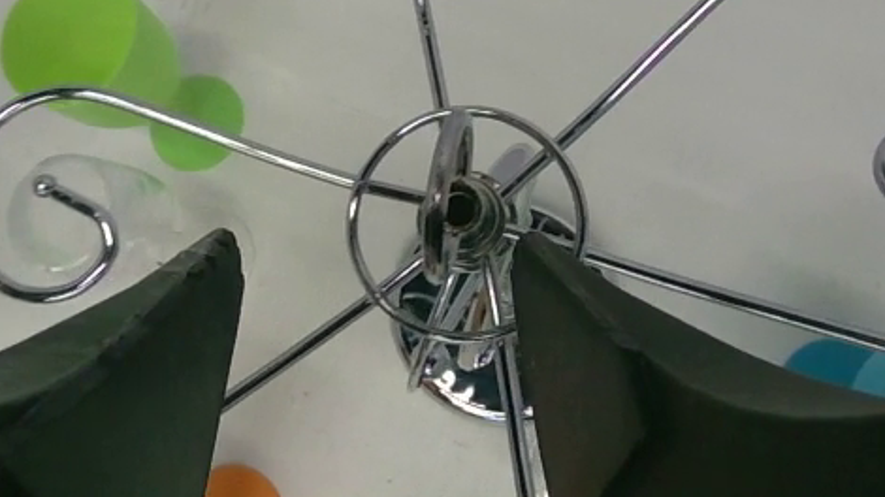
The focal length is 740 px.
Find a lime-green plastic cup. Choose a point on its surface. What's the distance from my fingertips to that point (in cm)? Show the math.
Where the fingertips would meet: pixel (376, 248), depth ≈ 14.9 cm
Lime-green plastic cup: pixel (81, 29), depth ≈ 43.9 cm
Forward = object depth - fingertip depth = 43.9 - 14.9 = 29.0 cm
Right of the fingertips ≈ -18.0 cm
Down from the fingertips ≈ -9.7 cm
Distance = sqrt(forward^2 + right^2 + down^2) = sqrt(29.0^2 + (-18.0)^2 + (-9.7)^2) = 35.5 cm
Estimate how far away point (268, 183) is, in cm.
53.0
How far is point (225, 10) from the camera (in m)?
0.574
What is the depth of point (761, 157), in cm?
47.4
